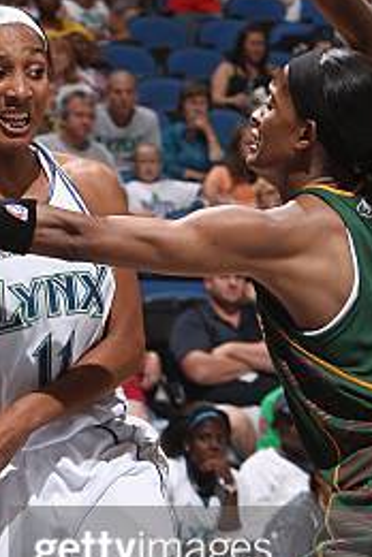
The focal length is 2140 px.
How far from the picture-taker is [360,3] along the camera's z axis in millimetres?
4385

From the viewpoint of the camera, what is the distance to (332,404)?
3.82 meters

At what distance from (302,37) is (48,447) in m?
10.1

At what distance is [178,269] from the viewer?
3702mm

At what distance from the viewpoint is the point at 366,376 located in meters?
3.80

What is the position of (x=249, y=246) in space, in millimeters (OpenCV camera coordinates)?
(108, -55, 3684)

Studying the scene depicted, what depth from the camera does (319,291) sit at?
376 centimetres

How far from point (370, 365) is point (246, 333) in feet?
21.2

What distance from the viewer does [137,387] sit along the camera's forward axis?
31.0 ft

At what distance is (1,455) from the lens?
168 inches

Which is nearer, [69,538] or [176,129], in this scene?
[69,538]

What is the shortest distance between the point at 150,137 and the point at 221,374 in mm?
2822

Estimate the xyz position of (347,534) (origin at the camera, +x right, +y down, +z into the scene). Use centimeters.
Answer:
(29, 46, 381)

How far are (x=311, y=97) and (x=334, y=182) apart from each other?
0.16 meters

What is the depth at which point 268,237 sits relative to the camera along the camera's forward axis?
3700 mm

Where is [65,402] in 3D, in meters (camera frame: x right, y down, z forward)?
(-0.25, 0.25, 4.37)

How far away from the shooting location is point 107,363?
4493 millimetres

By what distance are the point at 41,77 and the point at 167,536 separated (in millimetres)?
1015

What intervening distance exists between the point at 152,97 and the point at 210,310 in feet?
12.2

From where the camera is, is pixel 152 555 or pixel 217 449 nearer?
pixel 152 555

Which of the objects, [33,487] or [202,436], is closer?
[33,487]

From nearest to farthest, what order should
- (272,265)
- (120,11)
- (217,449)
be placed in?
(272,265) → (217,449) → (120,11)

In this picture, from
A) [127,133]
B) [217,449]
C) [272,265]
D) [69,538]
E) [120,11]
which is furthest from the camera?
[120,11]
